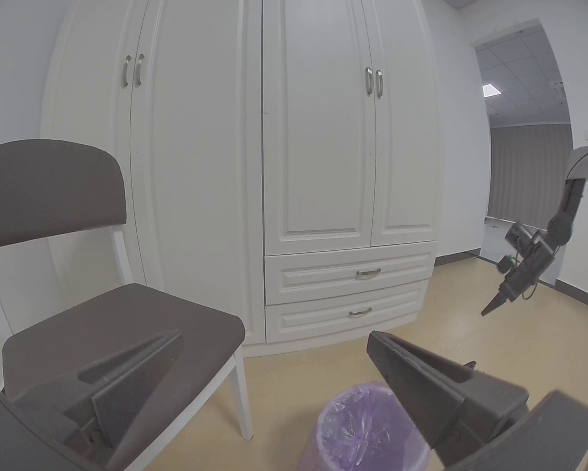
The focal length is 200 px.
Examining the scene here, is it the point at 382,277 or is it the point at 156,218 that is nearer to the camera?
the point at 156,218

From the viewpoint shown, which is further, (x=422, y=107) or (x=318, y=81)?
(x=422, y=107)

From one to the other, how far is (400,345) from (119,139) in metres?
0.741

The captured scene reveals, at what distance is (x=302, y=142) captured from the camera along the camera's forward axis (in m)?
0.600

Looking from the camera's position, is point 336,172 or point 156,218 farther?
point 336,172

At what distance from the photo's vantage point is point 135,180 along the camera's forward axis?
1.593 ft

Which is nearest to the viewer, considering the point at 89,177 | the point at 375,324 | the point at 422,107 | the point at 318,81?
the point at 89,177

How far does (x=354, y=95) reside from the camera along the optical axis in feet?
1.988

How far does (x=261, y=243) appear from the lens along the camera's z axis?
0.639 m

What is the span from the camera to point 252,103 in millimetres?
529

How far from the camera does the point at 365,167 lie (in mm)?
678

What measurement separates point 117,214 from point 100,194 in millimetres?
67

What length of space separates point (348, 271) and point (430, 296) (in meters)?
0.903

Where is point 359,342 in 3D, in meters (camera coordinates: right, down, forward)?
(0.304, 0.482, 0.854)

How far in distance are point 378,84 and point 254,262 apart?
770 millimetres

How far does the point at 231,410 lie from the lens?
1.680ft

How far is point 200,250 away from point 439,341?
1.111 meters

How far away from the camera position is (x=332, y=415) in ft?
1.100

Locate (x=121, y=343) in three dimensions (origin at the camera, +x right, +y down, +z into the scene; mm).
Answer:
(-269, 173, 233)

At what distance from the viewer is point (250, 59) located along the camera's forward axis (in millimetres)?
491

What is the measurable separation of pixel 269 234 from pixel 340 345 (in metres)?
0.603

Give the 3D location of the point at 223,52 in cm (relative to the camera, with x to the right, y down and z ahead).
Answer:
(-19.9, -55.5, 46.3)

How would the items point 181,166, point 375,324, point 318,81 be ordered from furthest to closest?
point 375,324 → point 318,81 → point 181,166
